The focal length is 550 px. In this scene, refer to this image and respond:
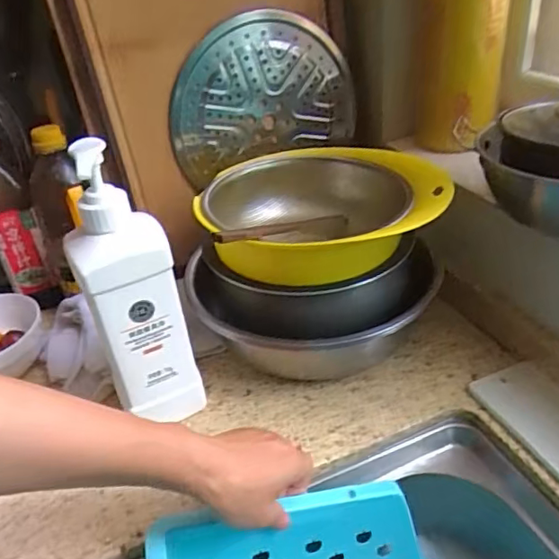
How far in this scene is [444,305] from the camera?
67.3cm

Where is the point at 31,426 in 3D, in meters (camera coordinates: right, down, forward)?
(-0.144, 0.085, 0.316)

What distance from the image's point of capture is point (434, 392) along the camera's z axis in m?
0.570

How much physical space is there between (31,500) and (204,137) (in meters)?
0.446

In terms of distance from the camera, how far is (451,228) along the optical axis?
661 millimetres

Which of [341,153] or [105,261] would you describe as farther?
[341,153]

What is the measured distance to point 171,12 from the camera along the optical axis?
66.5 centimetres

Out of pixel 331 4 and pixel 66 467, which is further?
pixel 331 4

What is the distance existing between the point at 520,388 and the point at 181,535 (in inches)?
14.31

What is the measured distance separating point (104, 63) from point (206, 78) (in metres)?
0.121

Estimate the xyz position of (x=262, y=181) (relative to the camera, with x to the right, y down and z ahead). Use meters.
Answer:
(-0.020, -0.117, 0.655)

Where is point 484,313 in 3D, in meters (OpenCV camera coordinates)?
(0.243, 0.040, 0.645)

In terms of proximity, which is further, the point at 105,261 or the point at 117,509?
the point at 117,509

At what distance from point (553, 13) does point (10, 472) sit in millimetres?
765

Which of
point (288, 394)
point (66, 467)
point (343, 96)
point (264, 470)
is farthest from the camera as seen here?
point (343, 96)

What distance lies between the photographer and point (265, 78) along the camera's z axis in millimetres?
691

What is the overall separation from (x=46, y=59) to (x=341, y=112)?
43.9cm

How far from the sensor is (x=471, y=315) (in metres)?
0.656

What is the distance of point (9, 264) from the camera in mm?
718

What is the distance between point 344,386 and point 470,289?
203mm

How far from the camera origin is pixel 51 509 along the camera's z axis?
49.6 cm

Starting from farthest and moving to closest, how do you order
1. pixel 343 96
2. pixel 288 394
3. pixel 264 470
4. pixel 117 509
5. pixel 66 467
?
pixel 343 96 → pixel 288 394 → pixel 117 509 → pixel 264 470 → pixel 66 467

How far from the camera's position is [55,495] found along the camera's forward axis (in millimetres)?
510
